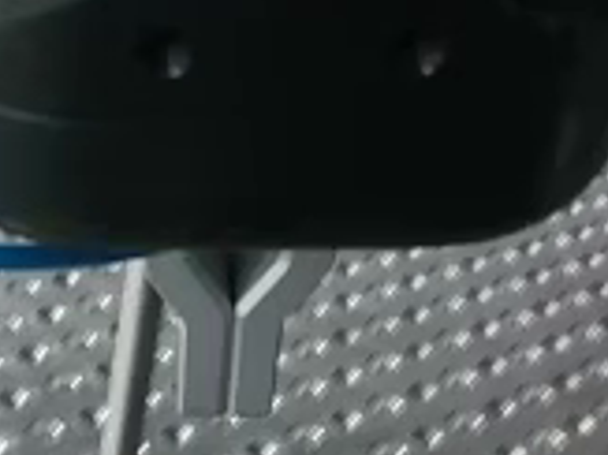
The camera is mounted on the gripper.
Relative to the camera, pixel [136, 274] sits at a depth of 21 cm.
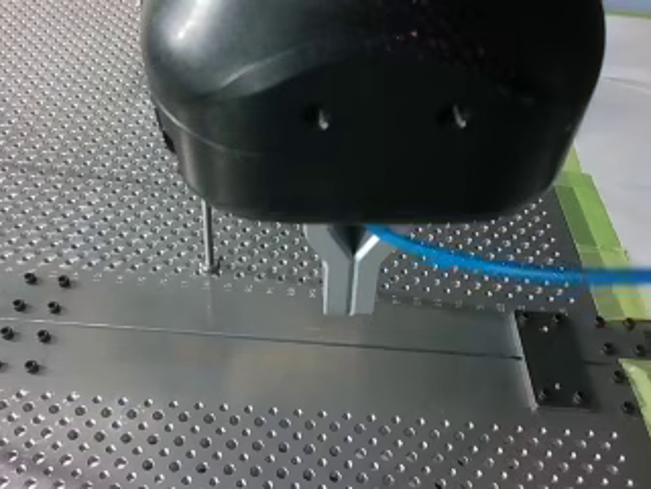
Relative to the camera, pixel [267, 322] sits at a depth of 55 cm.
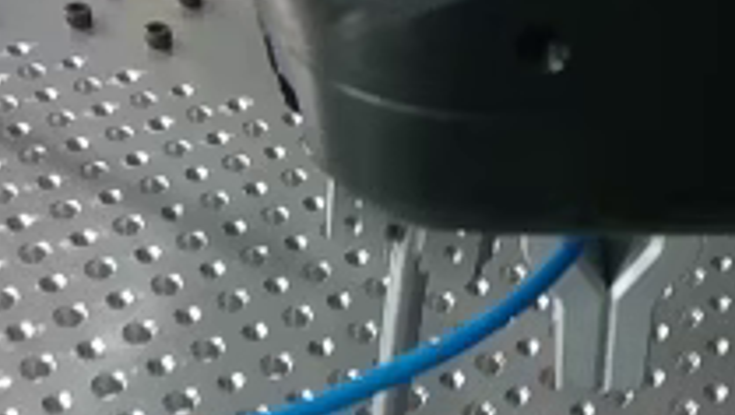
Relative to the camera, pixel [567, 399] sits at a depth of 31 cm.
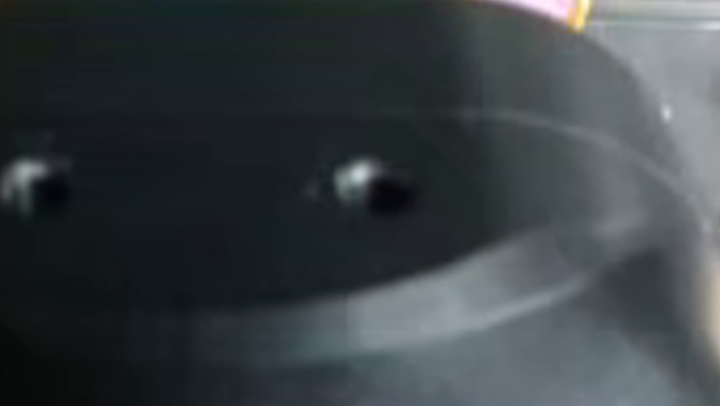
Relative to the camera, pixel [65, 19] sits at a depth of 9 cm.
